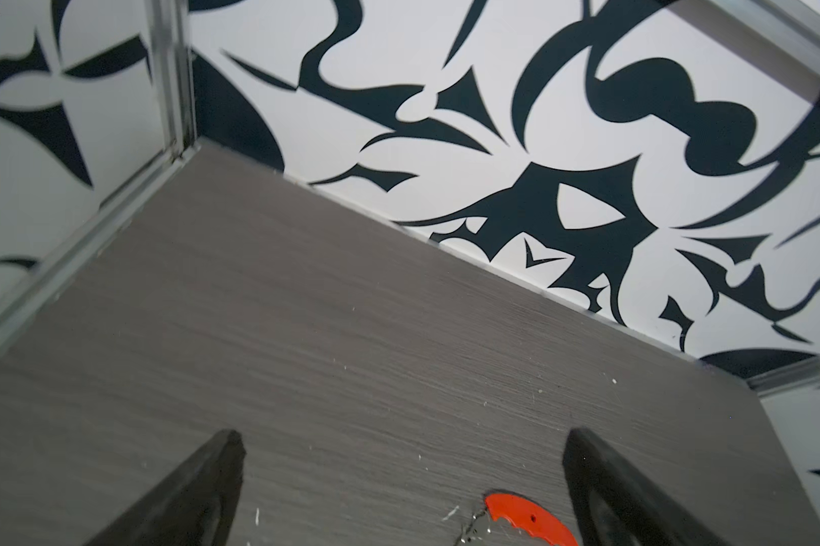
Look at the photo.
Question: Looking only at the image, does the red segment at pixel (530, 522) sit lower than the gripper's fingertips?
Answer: yes

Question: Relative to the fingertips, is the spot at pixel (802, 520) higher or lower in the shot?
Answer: lower

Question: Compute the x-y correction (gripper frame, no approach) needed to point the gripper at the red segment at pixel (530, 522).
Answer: right 144 millimeters, down 319 millimeters

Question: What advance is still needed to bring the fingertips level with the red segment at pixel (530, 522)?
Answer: 145 millimeters

